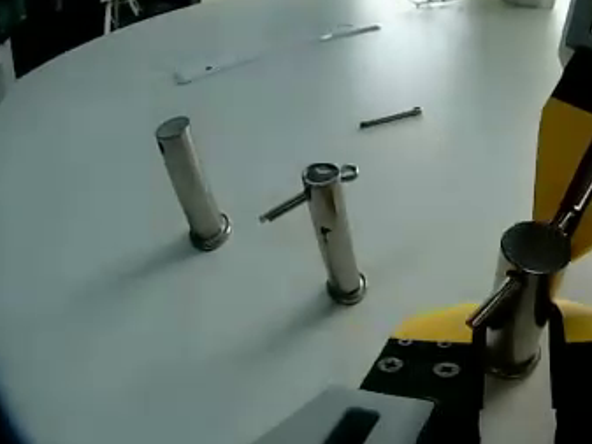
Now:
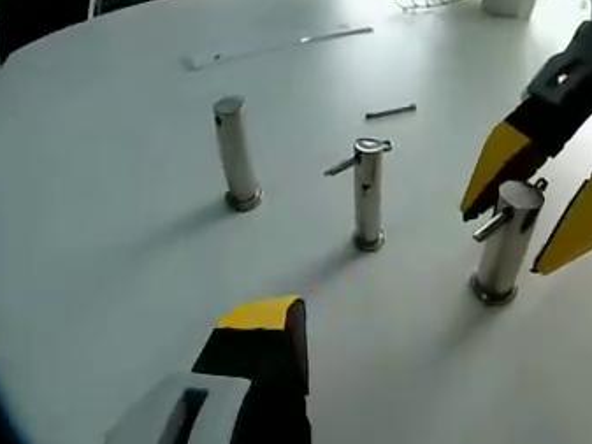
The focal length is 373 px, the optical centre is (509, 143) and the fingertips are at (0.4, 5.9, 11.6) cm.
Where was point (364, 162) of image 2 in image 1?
[316, 198]
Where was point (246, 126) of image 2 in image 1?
[194, 151]
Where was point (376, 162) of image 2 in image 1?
[334, 196]
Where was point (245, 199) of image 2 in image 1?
[208, 235]
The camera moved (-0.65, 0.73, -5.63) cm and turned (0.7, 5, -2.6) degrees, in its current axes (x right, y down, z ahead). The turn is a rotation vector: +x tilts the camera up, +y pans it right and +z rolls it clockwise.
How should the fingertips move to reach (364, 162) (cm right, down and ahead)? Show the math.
Match in image 1: (316, 198)
Lens distortion: too large to triangulate
Depth: about 15.8 cm
Right of the camera: about -6.5 cm
Down from the camera: about 0.9 cm
From the fingertips = (right, down, depth) - fingertips = (-6.5, 0.9, 15.8) - (0.4, 5.9, 11.6) = (-6.9, -5.0, 4.2) cm
Between the fingers? no
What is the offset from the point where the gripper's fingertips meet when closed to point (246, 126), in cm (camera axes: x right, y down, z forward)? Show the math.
Match in image 1: (194, 151)
Lens distortion: too large to triangulate
Depth: about 16.8 cm
Right of the camera: about -14.5 cm
Down from the camera: about -0.9 cm
From the fingertips = (right, down, depth) - fingertips = (-14.5, -0.9, 16.8) - (0.4, 5.9, 11.6) = (-14.9, -6.8, 5.2) cm
Between the fingers? no
